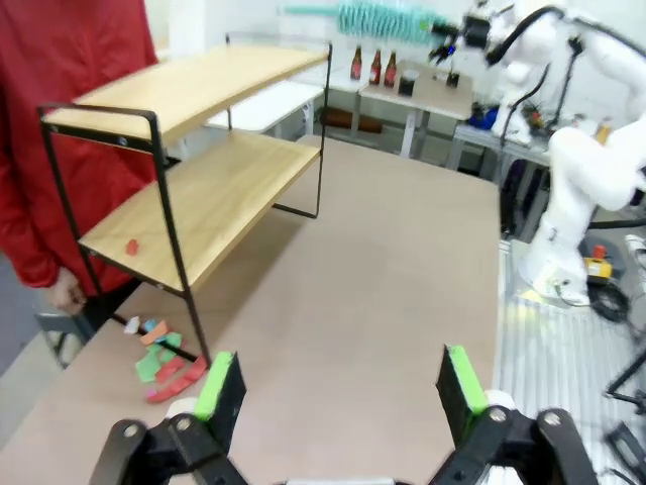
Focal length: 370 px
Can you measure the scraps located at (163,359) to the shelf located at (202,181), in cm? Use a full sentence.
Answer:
The scraps located at (163,359) and the shelf located at (202,181) are 27.9 centimetres apart.
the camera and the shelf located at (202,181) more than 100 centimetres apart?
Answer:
no
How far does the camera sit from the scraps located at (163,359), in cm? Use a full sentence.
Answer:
The scraps located at (163,359) lies at roughly 47.9 centimetres from the camera.
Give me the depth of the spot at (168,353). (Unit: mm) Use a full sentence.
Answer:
Measured from the camera, the spot at (168,353) is 488 millimetres away.
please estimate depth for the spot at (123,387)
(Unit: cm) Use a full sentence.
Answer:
The camera is separated from the spot at (123,387) by 43.7 centimetres.
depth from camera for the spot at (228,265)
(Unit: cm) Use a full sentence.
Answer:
Along the camera's viewing axis, the spot at (228,265) is 64.3 centimetres out.
